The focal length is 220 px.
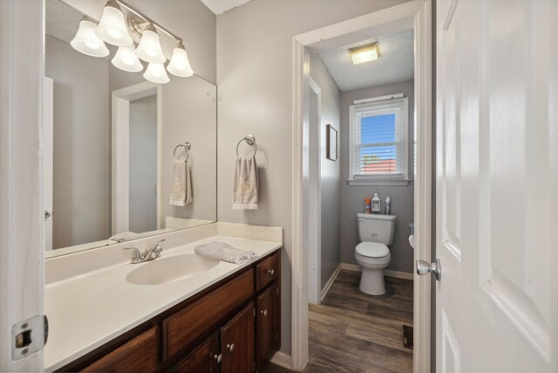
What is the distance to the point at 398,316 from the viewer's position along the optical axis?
6.54 ft

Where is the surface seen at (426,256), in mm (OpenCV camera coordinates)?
(784, 370, 1160)

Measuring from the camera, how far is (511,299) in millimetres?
292

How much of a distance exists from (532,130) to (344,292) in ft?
8.45

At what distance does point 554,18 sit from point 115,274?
1.39 m

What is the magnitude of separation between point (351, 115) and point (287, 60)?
5.91 feet

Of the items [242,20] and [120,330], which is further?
[242,20]

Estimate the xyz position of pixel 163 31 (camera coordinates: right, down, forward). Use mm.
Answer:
(-714, -954, 1352)

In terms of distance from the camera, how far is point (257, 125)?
1581 mm

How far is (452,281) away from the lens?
0.55 m

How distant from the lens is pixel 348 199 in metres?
3.05

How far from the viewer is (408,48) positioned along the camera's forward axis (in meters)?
2.05

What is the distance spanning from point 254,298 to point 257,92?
1.35 m

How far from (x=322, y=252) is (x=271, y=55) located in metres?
1.91

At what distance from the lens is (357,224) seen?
2963 mm

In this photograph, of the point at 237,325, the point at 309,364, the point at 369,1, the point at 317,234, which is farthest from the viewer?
the point at 317,234

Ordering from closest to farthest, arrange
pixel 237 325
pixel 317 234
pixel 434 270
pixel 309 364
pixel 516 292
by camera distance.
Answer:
pixel 516 292
pixel 434 270
pixel 237 325
pixel 309 364
pixel 317 234

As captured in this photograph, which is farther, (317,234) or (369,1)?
(317,234)

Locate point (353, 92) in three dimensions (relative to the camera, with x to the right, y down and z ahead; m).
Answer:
(1.02, -1.29, 3.00)

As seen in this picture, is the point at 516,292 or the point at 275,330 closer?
the point at 516,292

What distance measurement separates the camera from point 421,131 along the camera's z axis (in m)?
1.16

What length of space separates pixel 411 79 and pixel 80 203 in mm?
3331

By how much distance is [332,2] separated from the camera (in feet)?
4.44
